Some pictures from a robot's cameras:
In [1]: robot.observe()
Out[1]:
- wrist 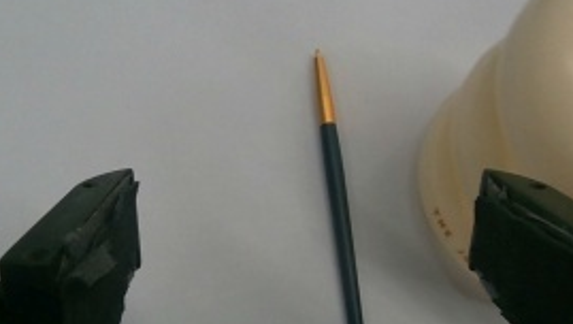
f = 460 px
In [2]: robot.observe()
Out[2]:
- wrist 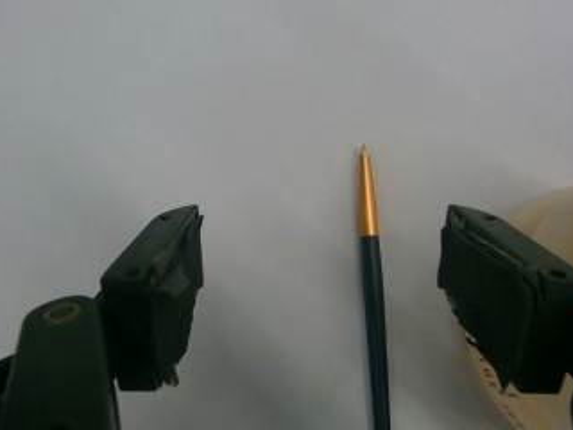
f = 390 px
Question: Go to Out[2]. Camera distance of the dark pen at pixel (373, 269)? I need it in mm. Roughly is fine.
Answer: 159mm

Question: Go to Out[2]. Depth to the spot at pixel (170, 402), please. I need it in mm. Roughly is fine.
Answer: 155mm

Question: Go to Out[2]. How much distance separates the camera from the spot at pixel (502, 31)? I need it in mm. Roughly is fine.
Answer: 185mm

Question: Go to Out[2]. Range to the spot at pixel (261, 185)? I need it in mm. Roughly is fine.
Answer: 169mm

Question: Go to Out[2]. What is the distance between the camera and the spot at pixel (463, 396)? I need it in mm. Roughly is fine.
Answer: 156mm

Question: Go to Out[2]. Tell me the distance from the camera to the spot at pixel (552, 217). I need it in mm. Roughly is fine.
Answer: 119mm

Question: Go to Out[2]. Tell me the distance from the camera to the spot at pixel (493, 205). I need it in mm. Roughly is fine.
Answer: 170mm

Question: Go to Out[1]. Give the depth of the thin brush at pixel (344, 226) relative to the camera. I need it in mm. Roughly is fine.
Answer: 195mm

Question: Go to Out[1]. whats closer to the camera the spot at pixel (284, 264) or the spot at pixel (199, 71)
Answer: the spot at pixel (284, 264)

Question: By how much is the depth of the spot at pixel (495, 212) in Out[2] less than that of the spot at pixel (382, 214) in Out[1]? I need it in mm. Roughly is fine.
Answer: 33mm

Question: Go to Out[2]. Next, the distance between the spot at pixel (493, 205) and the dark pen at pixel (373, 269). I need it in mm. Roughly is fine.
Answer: 62mm

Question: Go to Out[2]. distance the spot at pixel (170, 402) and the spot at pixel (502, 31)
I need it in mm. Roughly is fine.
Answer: 223mm

